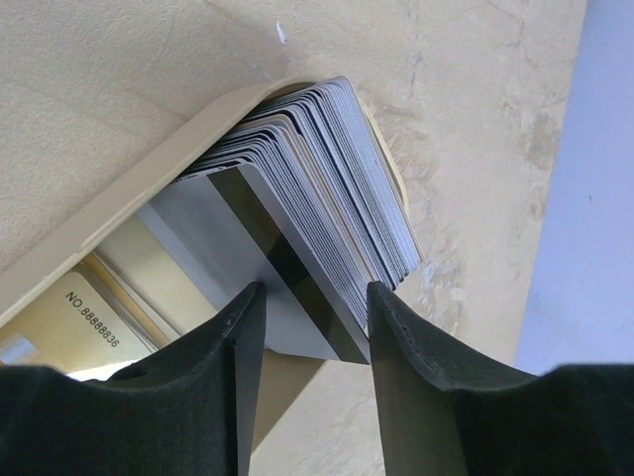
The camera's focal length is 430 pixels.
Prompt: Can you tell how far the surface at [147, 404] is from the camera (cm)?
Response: Approximately 4.7 cm.

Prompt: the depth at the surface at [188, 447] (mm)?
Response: Approximately 61 mm.

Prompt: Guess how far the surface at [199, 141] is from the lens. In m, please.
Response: Approximately 0.130 m.

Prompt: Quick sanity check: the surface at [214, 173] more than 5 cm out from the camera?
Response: Yep.

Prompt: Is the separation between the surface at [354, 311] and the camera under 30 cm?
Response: Yep.

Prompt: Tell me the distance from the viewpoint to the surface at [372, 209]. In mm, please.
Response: Approximately 151 mm.

